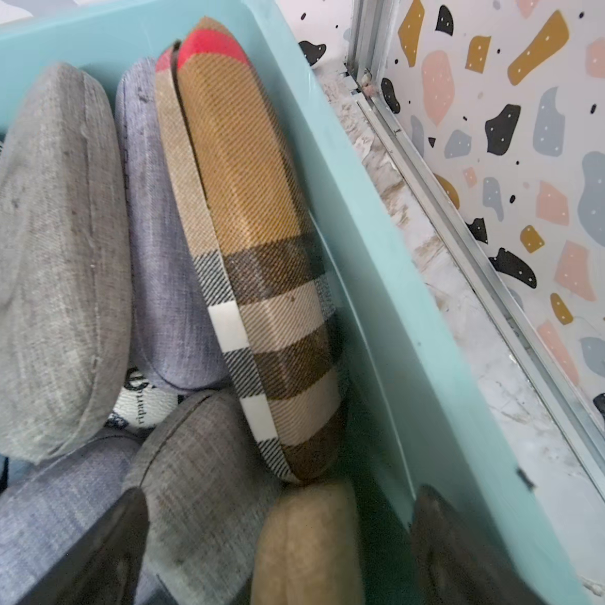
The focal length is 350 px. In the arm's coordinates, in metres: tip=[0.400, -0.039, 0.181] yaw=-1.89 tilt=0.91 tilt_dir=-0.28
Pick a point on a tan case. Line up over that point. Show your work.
Tan case: pixel (307, 547)
Going straight down, the gripper lands at: (285, 502)
Offset right in the image ≈ 0.008 m
Offset up in the image ≈ -0.011 m
Image right, in the arm's axes = (cos(yaw), sin(yaw)) = (cos(-1.89), sin(-1.89)) = (-0.314, -0.949)
Image up, in the arm's axes = (-sin(yaw), cos(yaw)) = (0.949, -0.314)
Move = offset right × image right + offset up × image up = 0.008 × (-0.314, -0.949) + (-0.011) × (0.949, -0.314) = (-0.013, -0.004) m
Goal = tip + move = (0.400, -0.039) + (-0.013, -0.004) = (0.387, -0.043) m
Distance to move = √((-0.013)² + (-0.004)²) = 0.014 m
Lined up before the move (within 0.02 m)? 0.014 < 0.02, so yes
